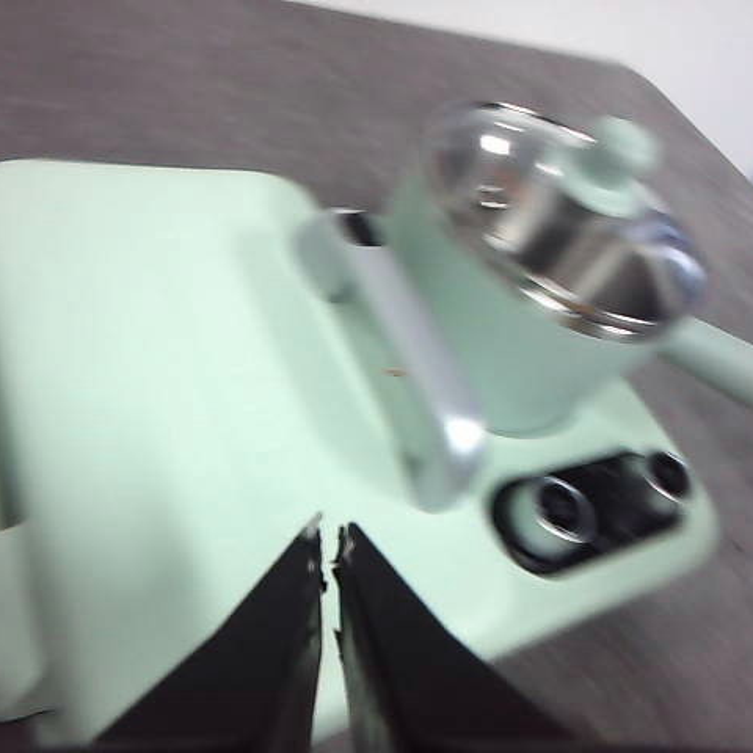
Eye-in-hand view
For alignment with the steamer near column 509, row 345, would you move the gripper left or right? Pretty sure it's right.
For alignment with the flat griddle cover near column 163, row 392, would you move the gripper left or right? Pretty sure it's left.
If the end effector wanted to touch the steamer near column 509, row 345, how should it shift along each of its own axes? Move 7.9cm right, 2.8cm down and 20.0cm forward.
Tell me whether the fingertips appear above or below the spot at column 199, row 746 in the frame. In the frame, the fingertips are above the spot at column 199, row 746.
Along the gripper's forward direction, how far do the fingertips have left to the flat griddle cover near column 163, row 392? Roughly 14.0cm ahead of the tips.
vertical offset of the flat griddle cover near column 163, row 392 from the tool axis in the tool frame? Shift 2.7cm down.
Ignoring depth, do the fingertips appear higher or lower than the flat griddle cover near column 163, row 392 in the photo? In the photo, the fingertips appear lower than the flat griddle cover near column 163, row 392.
